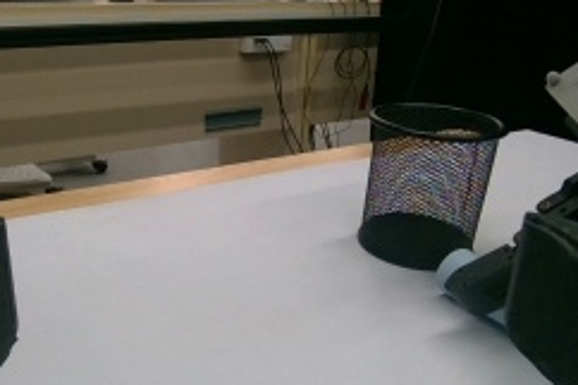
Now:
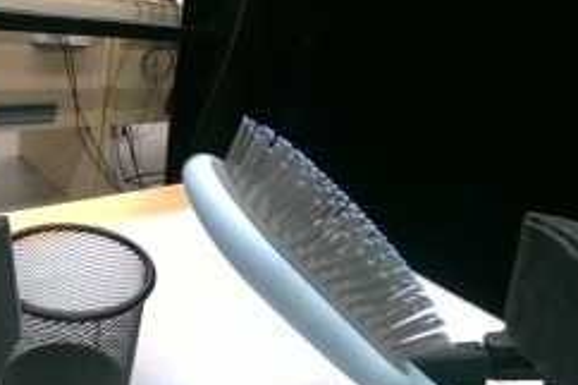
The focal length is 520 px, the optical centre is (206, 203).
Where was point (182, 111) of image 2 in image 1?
[387, 95]
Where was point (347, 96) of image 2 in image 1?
[570, 61]
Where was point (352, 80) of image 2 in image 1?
[575, 42]
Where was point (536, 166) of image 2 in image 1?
out of view
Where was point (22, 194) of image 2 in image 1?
hidden
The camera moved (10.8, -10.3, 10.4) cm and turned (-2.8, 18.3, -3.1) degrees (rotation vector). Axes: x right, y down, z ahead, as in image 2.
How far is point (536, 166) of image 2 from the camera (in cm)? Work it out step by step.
Match in image 1: out of view, so can't triangulate
Depth by eye ≈ 108.6 cm
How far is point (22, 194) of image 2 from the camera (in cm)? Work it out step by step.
Match in image 1: hidden, so can't triangulate
Depth by eye ≈ 186.2 cm
